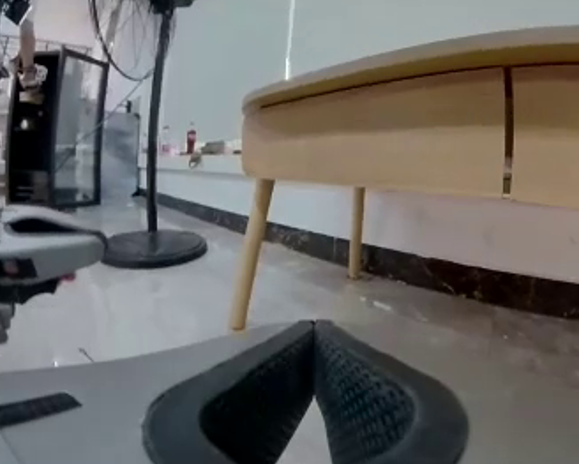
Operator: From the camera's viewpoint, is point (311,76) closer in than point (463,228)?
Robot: yes
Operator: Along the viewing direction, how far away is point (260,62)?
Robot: 137.6 centimeters
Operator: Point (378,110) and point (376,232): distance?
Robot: 62.0 centimeters
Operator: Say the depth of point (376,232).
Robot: 83.3 centimeters
